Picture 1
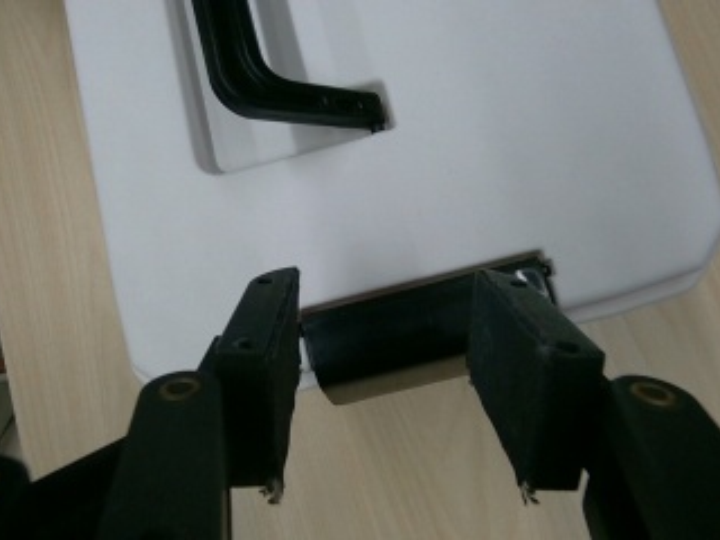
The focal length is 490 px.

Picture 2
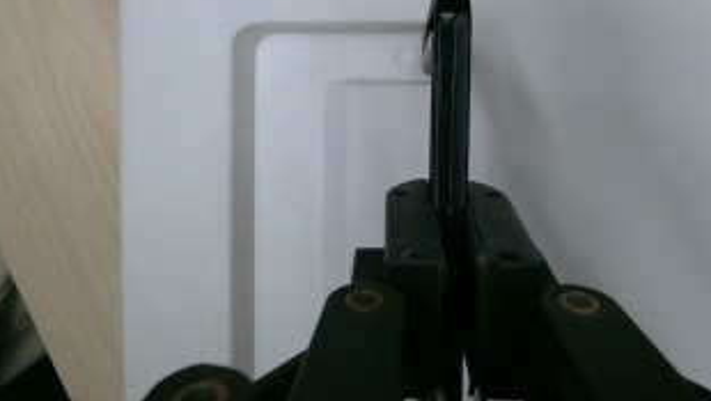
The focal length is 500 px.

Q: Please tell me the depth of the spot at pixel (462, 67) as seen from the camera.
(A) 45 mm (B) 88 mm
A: (B) 88 mm
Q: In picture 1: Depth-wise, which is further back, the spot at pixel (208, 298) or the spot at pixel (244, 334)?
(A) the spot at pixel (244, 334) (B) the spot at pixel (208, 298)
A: (B) the spot at pixel (208, 298)
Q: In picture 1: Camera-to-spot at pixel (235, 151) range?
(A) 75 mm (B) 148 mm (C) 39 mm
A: (B) 148 mm
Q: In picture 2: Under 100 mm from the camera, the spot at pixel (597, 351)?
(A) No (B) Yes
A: (B) Yes
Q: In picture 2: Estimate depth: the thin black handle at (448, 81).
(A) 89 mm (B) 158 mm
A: (A) 89 mm
